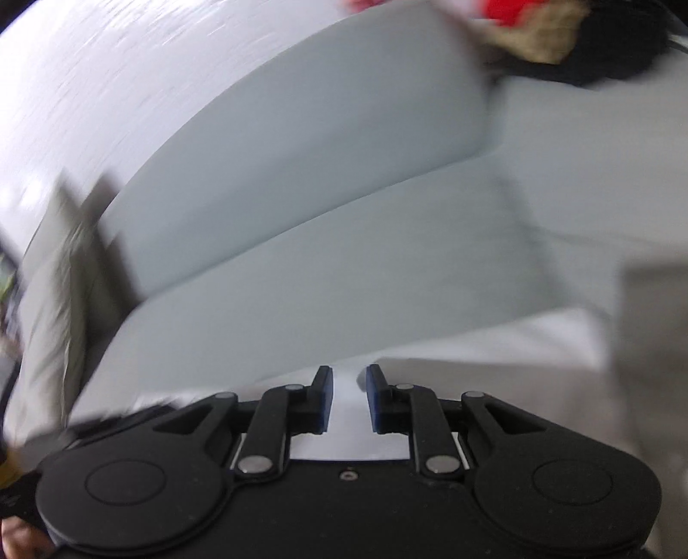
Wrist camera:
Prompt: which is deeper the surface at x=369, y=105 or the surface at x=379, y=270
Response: the surface at x=369, y=105

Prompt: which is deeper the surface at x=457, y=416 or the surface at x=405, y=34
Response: the surface at x=405, y=34

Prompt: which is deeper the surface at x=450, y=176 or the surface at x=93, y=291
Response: the surface at x=93, y=291

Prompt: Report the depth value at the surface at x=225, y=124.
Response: about 0.387 m

